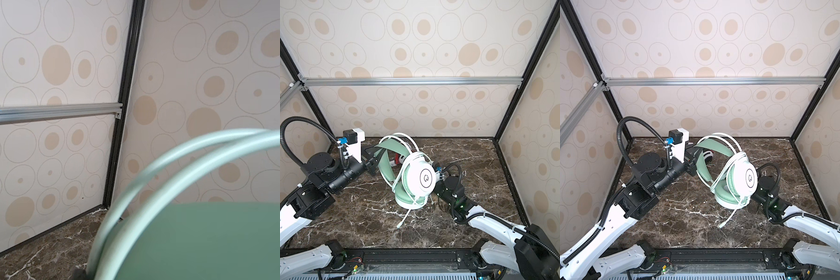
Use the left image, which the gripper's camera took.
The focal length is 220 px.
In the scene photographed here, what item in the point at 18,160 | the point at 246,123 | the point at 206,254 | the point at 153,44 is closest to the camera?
the point at 206,254

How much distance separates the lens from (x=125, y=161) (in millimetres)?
946

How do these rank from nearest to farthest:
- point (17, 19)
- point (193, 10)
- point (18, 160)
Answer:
point (17, 19)
point (18, 160)
point (193, 10)

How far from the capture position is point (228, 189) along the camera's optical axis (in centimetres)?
74.0

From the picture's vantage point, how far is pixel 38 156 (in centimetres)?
64.8

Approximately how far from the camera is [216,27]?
0.71m

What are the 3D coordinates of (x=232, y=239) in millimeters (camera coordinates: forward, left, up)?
(72, -27, -29)

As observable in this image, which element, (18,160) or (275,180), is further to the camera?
(275,180)

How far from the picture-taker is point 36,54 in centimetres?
55.8

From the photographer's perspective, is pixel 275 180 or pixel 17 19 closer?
pixel 17 19

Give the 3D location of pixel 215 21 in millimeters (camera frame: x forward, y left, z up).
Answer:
(713, -205, 315)

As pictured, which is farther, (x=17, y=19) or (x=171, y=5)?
(x=171, y=5)

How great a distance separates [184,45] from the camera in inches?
30.21

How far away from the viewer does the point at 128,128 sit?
92.1 cm

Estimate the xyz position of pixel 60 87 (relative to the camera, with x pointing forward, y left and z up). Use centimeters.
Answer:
(64.8, 25.0, 15.4)

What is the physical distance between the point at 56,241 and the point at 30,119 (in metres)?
0.41

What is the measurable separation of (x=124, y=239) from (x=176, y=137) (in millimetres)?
753

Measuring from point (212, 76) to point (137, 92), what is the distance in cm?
27.2

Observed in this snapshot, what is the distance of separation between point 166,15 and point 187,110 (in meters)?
0.30

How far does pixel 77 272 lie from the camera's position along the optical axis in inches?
3.07

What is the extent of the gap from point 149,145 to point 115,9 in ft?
1.51

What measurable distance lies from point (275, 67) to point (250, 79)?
0.178 ft

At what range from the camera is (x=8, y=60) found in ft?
1.63
